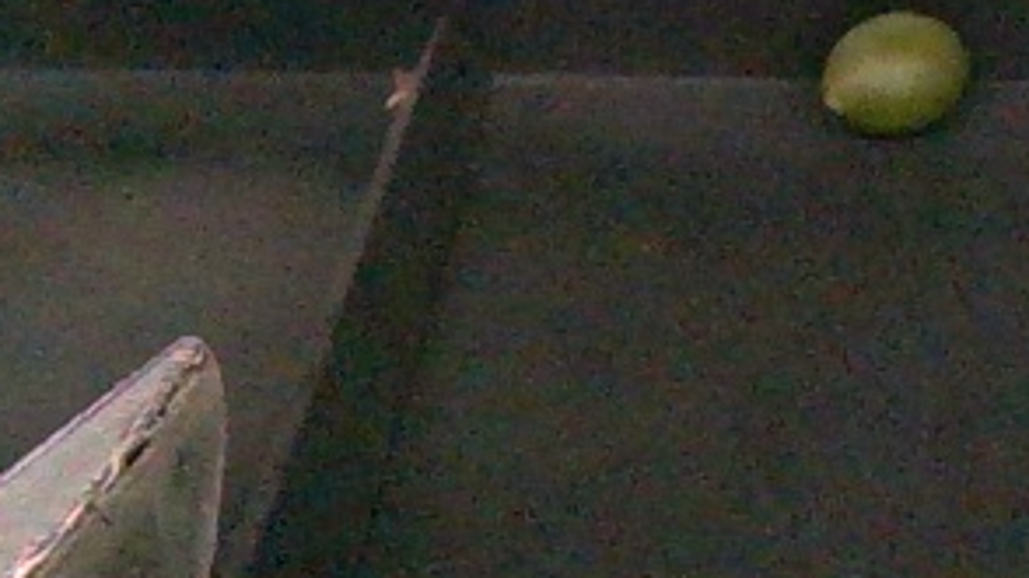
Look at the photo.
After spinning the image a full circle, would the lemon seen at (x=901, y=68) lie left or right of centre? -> right
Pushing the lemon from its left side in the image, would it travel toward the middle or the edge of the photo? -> the edge
